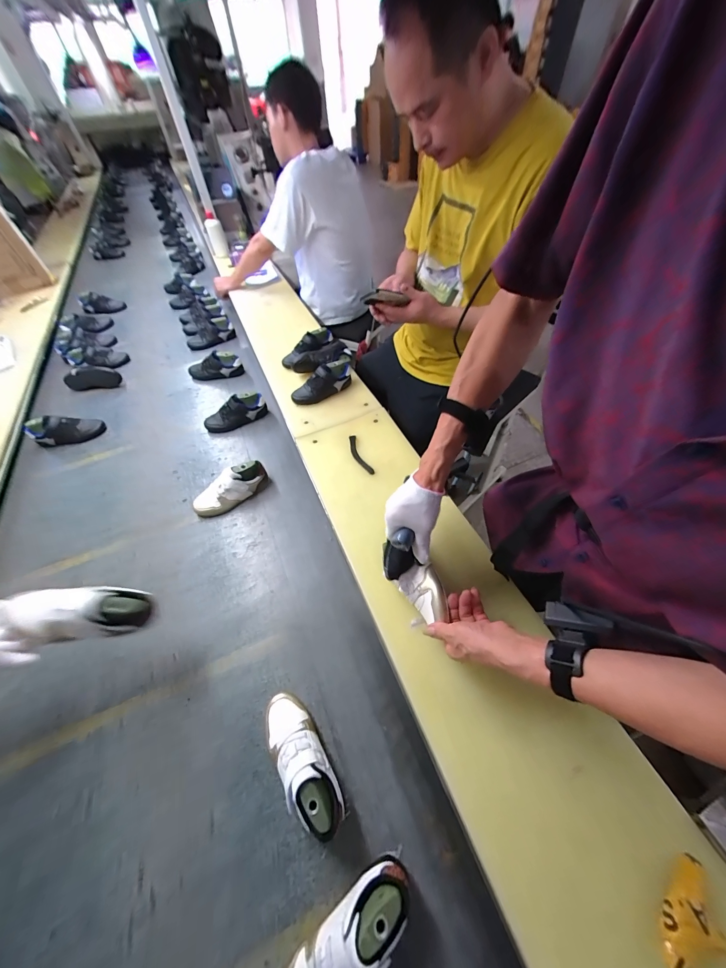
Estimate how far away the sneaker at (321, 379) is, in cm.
92.3
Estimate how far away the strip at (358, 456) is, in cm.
80.9
